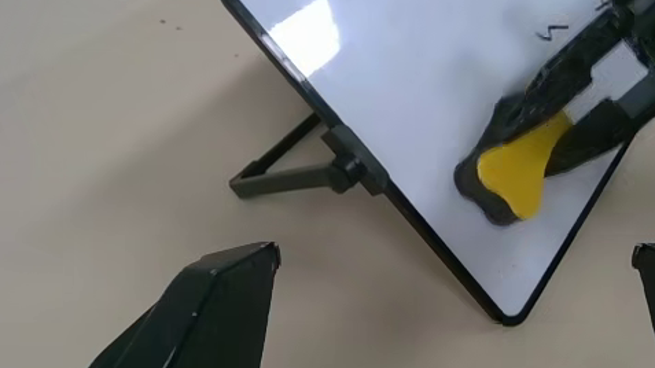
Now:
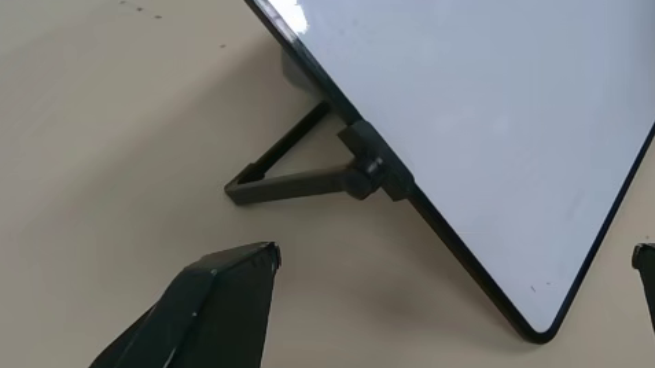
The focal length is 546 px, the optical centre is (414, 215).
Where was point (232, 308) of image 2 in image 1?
on the gripper
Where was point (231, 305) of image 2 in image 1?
on the gripper
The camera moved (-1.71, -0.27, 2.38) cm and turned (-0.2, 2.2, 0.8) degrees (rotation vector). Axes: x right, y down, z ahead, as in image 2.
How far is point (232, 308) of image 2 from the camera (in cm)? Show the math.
In image 1: it moves with the camera, so can't triangulate
Depth ≈ 7.8 cm
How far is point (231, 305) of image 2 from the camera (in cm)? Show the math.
In image 1: it moves with the camera, so can't triangulate
Depth ≈ 7.7 cm
